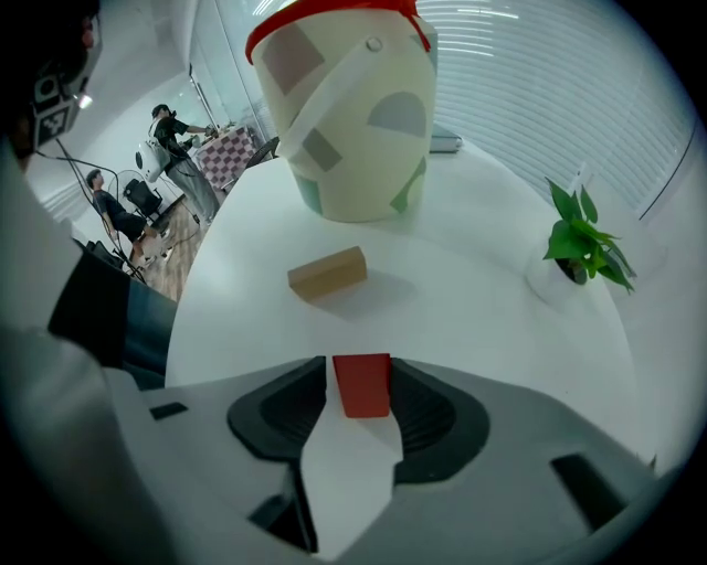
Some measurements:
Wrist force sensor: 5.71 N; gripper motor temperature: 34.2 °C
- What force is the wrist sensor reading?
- 5.71 N
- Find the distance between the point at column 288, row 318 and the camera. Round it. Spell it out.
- Fourteen centimetres.
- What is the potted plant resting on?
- The white table
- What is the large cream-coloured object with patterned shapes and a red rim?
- It is a bucket with a handle.
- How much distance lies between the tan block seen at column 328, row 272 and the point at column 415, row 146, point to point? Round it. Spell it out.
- Fourteen centimetres.
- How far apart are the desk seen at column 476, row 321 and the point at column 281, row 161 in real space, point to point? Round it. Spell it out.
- Forty-seven centimetres.
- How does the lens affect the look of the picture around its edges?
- Curved fisheye distortion with dark corners
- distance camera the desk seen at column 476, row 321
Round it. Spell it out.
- Twelve centimetres.
